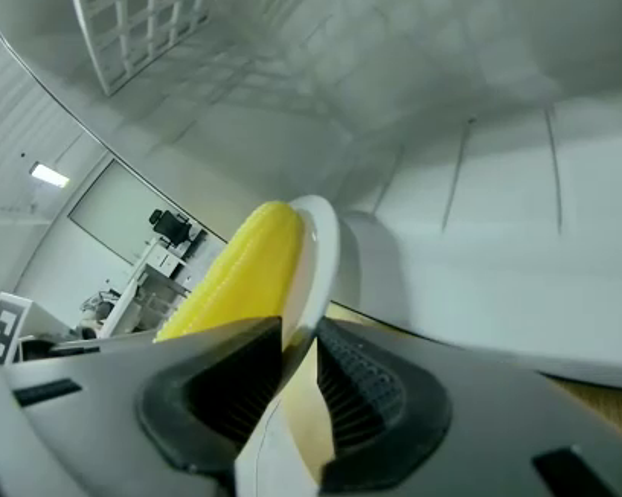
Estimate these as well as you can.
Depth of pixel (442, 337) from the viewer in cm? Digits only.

10.5

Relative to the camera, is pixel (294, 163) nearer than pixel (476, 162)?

Nope.

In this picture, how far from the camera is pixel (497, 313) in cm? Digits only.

9.0

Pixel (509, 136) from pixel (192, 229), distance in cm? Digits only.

527.6

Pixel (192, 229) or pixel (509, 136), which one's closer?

pixel (509, 136)

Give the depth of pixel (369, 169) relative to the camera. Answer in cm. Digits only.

22.1

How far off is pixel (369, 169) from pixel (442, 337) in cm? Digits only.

17.0

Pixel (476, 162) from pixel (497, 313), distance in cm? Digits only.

10.2

